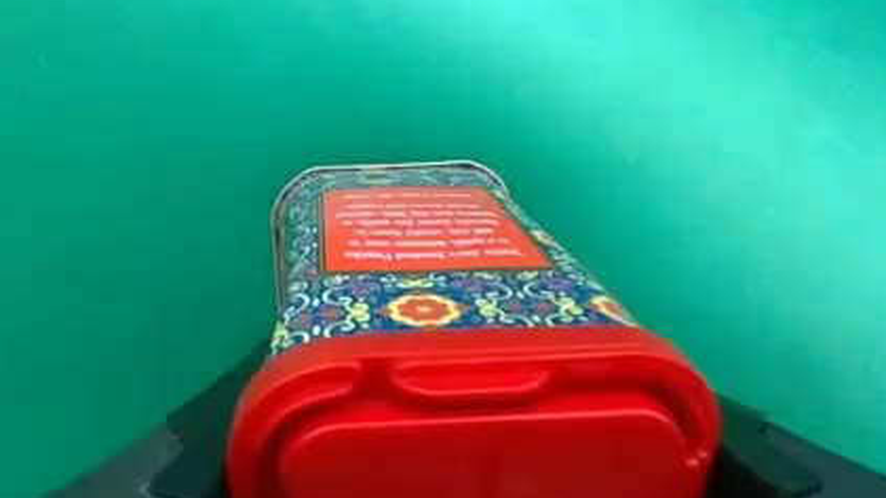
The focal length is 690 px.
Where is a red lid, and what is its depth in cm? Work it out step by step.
Position in the image: (469, 467)
Edge pixels: (228, 475), (705, 475)
Size in the image = 705 - 228 = 477 px
Real size ~ 4.6 cm
Depth = focal length * real size / size in the image = 690 * 4.6 / 477 = 6.7 cm
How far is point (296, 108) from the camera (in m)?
0.156
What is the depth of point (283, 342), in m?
0.074
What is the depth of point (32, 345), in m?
0.176
